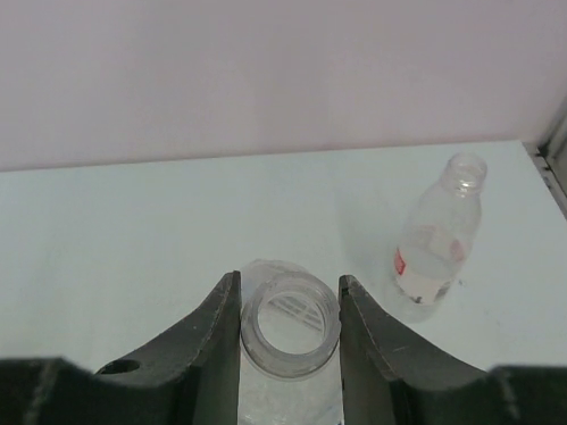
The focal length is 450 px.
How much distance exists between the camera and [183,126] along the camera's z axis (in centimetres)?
61.5

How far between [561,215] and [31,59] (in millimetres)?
686

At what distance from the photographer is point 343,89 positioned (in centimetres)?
58.9

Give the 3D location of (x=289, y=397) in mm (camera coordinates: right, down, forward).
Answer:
(2, 66, 156)

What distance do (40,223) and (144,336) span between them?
231mm

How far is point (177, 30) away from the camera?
513 mm

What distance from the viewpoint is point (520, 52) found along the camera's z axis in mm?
566

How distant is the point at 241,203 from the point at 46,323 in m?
0.27

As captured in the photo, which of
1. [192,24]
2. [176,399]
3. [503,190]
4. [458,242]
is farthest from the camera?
[503,190]

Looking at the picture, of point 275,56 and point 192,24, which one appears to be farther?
point 275,56

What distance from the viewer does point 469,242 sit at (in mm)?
368

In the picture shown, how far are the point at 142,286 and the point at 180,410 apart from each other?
486 millimetres

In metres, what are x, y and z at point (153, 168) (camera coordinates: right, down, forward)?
(-0.186, -0.062, 0.647)

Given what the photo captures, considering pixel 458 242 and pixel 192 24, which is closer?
pixel 458 242

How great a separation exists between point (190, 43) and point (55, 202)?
0.28 meters

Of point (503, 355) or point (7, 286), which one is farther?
point (7, 286)

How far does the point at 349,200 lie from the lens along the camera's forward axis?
0.60 meters

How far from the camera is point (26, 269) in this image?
1.776 ft

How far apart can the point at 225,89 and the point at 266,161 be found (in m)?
0.12

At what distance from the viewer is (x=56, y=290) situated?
20.54 inches

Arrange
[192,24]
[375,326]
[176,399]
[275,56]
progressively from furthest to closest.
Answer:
1. [275,56]
2. [192,24]
3. [375,326]
4. [176,399]

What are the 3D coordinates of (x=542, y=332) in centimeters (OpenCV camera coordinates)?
(28.7, 13.2, 47.3)

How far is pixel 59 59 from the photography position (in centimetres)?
52.9
